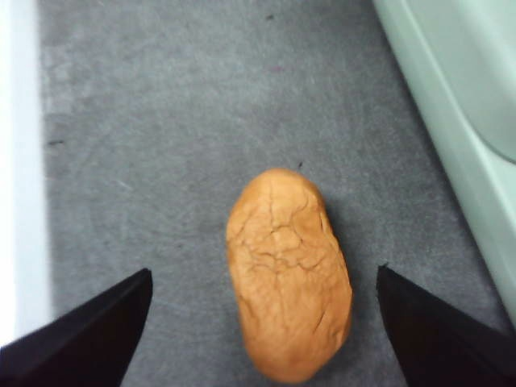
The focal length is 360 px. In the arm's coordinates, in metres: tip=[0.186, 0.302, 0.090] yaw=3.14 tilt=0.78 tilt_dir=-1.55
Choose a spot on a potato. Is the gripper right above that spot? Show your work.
Potato: at (289, 274)
Spot straight below the gripper: (267, 289)
Error right in the picture ≈ 0.009 m
Error up in the picture ≈ 0.006 m
Picture right, in the arm's axes = (cos(yaw), sin(yaw)) = (cos(3.14), sin(3.14)) = (-1.000, 0.002)
Picture up, in the arm's axes = (-sin(yaw), cos(yaw)) = (-0.002, -1.000)
Move = error right × picture right + error up × picture up = 0.009 × (-1.000, 0.002) + 0.006 × (-0.002, -1.000) = (-0.009, -0.006) m
New position = tip + move = (0.186, 0.302) + (-0.009, -0.006) = (0.177, 0.296) m
Length of the move = √((-0.009)² + (-0.006)²) = 0.011 m
Lined up (within 0.02 m)? 0.011 < 0.02, so yes
